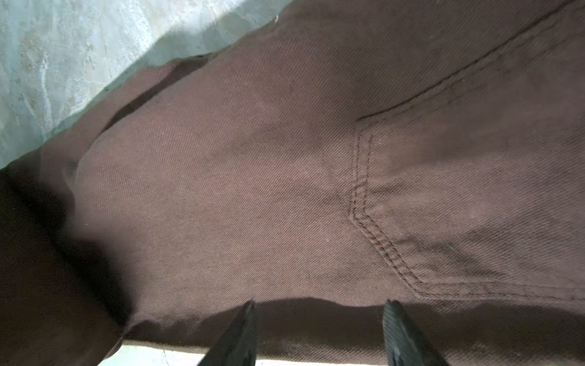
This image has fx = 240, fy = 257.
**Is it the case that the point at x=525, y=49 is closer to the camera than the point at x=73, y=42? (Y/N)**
Y

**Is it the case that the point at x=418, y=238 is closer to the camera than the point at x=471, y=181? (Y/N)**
N

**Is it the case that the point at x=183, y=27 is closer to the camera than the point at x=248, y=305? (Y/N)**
N

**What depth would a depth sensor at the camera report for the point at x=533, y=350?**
around 11.1 cm

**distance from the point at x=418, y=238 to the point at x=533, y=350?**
around 7.5 cm

